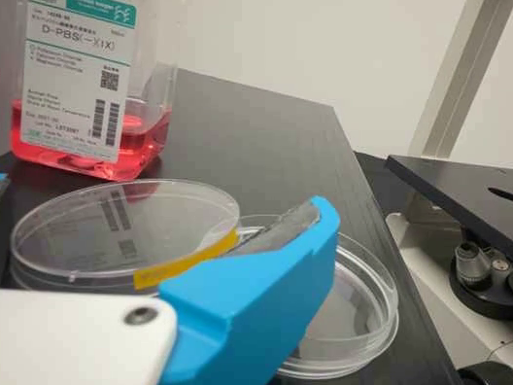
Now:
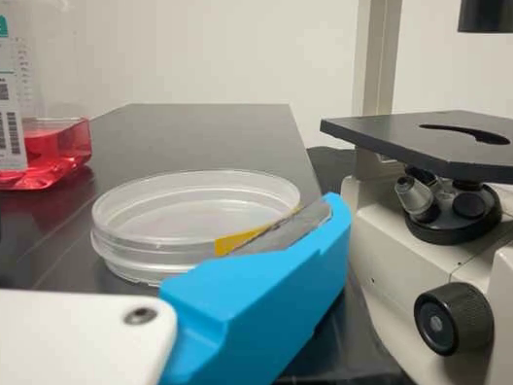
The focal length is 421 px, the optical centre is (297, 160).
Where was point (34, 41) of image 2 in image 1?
[153, 35]
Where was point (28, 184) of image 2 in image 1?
[108, 174]
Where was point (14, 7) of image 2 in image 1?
out of view
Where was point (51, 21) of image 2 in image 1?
[169, 16]
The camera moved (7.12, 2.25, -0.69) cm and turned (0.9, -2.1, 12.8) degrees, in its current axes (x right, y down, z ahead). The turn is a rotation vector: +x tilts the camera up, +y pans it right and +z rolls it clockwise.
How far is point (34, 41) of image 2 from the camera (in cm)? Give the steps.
Same point in image 1: (153, 35)
Lens distortion: small
With the camera's turn undone = (153, 35) rotated by (-0.9, 2.1, -12.8) degrees = (148, 76)
Parallax in x = 148 - 34 = 114 px
Pixels from centre = 148 - 297 = -149 px
Depth = (focal length * move right - pixels from centre * move ahead) / parallax = (421 * 7.12 - (-149) * (-0.69)) / 114 = (2997.52 - 102.81) / 114 = 2894.71 / 114 = 25.4 cm
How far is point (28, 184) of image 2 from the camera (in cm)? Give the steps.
Same point in image 1: (108, 174)
Lens distortion: small
With the camera's turn undone = (108, 174) rotated by (-0.9, 2.1, -12.8) degrees = (134, 220)
Parallax in x = 134 - 28 = 106 px
Pixels from centre = 134 - 297 = -163 px
Depth = (focal length * move right - pixels from centre * move ahead) / parallax = (421 * 7.12 - (-163) * (-0.69)) / 106 = (2997.52 - 112.47) / 106 = 2885.05 / 106 = 27.2 cm
